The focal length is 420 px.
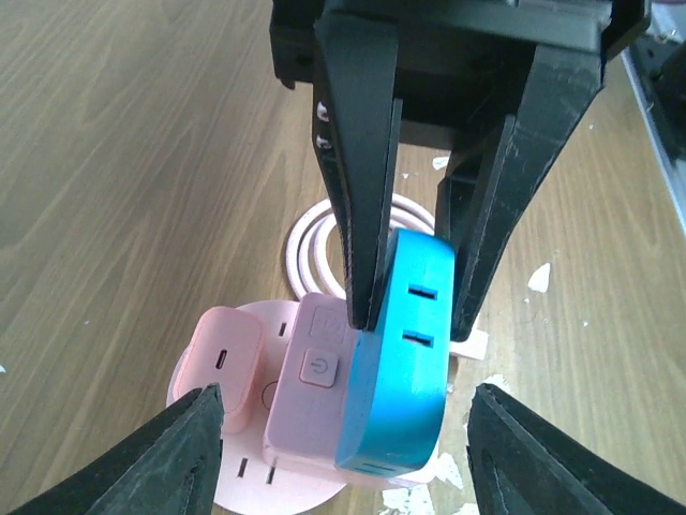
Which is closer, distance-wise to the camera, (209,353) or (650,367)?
(209,353)

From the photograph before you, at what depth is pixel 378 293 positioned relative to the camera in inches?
4.40

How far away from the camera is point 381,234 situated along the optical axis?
0.109m

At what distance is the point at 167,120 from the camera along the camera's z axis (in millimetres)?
312

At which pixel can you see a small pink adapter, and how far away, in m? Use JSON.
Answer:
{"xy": [220, 364], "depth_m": 0.162}

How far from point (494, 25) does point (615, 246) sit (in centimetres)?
28.5

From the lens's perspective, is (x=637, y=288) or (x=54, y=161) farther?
(x=637, y=288)

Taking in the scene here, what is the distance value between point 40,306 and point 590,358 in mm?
332

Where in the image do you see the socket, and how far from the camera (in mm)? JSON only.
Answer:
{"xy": [306, 386], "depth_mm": 146}

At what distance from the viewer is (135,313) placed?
0.237 metres

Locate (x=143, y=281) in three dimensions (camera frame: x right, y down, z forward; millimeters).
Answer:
(-117, 12, 247)

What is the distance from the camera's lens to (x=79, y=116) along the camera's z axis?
0.987ft

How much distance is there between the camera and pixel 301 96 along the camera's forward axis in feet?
1.145

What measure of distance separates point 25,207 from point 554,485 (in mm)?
308

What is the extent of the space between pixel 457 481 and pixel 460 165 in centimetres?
16.9

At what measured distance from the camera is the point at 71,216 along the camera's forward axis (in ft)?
0.854

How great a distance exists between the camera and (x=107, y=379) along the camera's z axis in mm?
217

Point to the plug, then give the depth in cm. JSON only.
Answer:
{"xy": [402, 343], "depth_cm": 9.9}

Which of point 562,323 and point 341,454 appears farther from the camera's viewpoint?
point 562,323

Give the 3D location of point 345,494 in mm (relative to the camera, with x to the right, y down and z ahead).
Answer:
(2, 116, 209)
